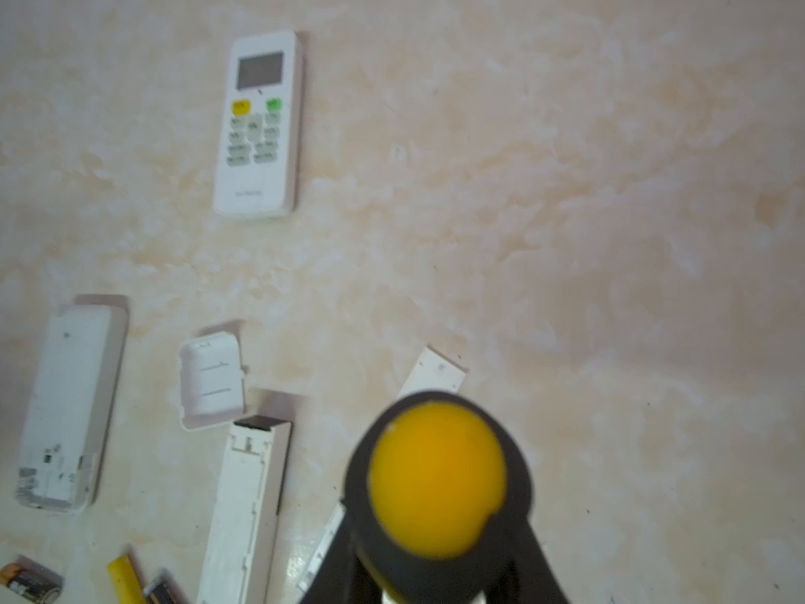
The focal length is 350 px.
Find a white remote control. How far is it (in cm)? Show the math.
Position in the image: (260, 133)
Edges: (252, 217), (265, 34)
Apparent span = √((265 - 252)² + (217 - 34)²) = 183 px
True span ≈ 13.4 cm
Depth = focal length × true span / apparent span = 350 × 13.4 / 183 = 25.6 cm
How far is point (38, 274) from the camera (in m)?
0.28
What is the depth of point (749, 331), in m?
0.19
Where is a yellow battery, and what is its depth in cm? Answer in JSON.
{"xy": [121, 570], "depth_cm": 21.6}
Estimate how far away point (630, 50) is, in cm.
22.5
